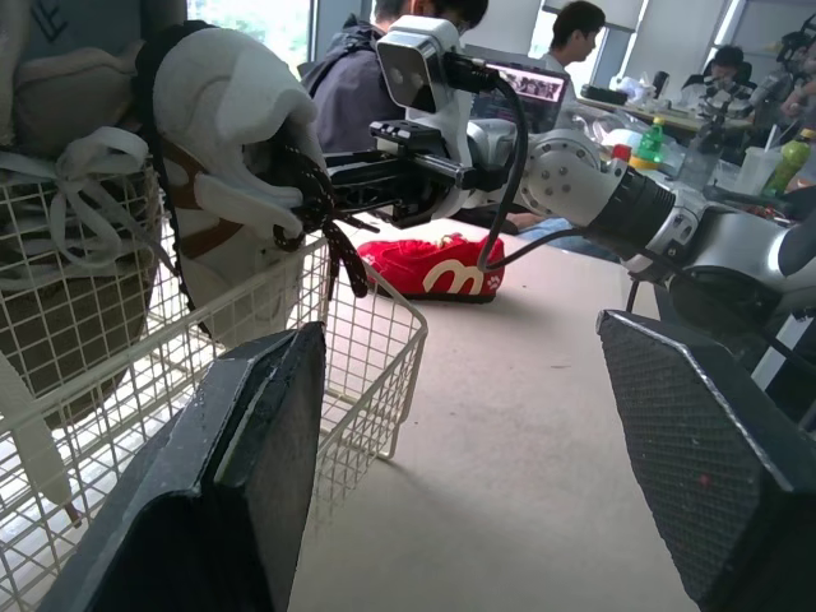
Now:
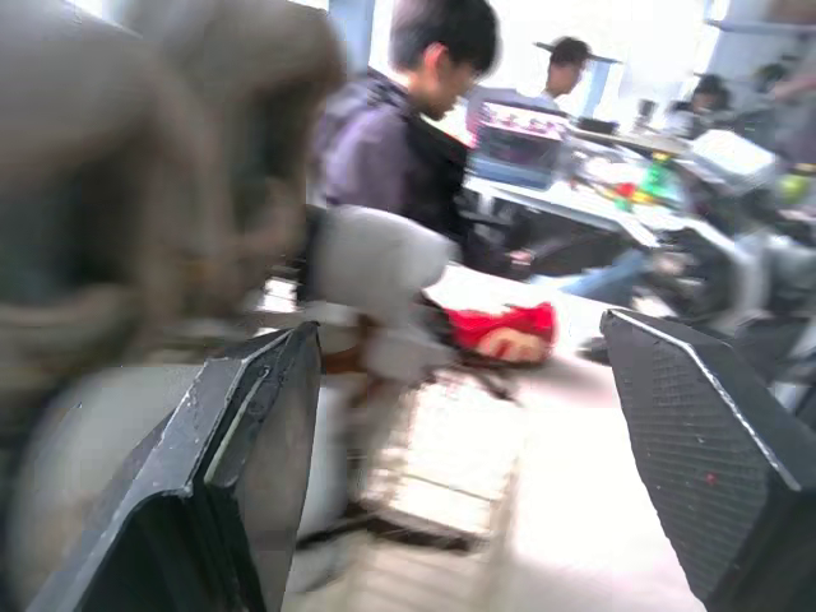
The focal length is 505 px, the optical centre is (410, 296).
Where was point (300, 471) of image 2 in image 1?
on the gripper
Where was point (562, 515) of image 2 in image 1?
[473, 427]
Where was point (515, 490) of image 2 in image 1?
[432, 403]
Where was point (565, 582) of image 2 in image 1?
[460, 482]
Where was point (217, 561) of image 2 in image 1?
on the gripper
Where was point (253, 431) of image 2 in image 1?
on the gripper
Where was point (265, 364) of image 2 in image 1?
on the gripper
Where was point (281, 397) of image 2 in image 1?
on the gripper
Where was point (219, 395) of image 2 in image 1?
on the gripper
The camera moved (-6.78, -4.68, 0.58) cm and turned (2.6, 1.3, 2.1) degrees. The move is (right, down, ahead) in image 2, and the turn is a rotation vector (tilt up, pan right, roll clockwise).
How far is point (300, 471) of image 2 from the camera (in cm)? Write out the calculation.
Match in image 1: it moves with the camera, so can't triangulate
Depth: about 8.4 cm
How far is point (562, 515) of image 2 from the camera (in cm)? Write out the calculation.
Match in image 1: (473, 427)
Lens distortion: small
With the camera's turn undone = (473, 427) rotated by (-2.6, -1.3, -2.1) degrees = (467, 449)
Shift in x = 467 - 562 = -95 px
Pixels from centre = 467 - 410 = 57 px
Depth = (focal length * move right - pixels from centre * move ahead) / shift = (505 * (-6.78) - 57 * 0.58) / (-95) = (-3423.9 - 33.06) / (-95) = -3456.96 / (-95) = 36.4 cm
